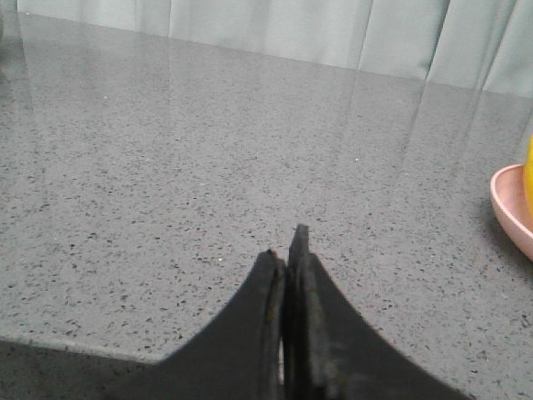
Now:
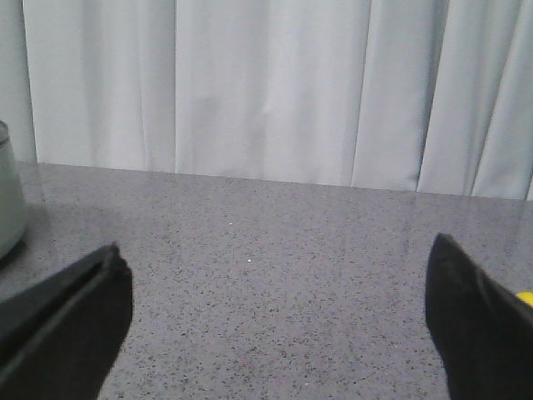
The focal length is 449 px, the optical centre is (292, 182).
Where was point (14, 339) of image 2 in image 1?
on the gripper
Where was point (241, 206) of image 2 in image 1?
[241, 68]
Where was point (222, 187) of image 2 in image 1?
[220, 53]
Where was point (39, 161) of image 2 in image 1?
[20, 9]
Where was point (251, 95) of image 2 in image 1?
out of view
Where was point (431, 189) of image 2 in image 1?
[442, 78]
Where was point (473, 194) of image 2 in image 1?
[485, 87]
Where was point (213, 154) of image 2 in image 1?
[211, 19]
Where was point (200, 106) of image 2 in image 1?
out of view
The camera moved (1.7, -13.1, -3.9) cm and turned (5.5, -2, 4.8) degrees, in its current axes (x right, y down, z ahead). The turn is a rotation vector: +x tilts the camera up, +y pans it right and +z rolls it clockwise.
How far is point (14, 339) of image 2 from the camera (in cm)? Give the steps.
Match in image 1: it moves with the camera, so can't triangulate
Depth ~ 6.6 cm
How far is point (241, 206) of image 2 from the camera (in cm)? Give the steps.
Match in image 1: (241, 68)
Lens distortion: small
With the camera's turn undone = (241, 68) rotated by (-5.5, 2, -4.8) degrees = (250, 117)
Parallax in y = 117 - 206 = -89 px
Pixels from centre = 117 - 182 = -65 px
Depth = (focal length * move down - pixels from centre * move ahead) / parallax = (449 * (-13.1) - (-65) * (-3.9)) / (-89) = (-5881.9 - 253.5) / (-89) = -6135.4 / (-89) = 68.9 cm
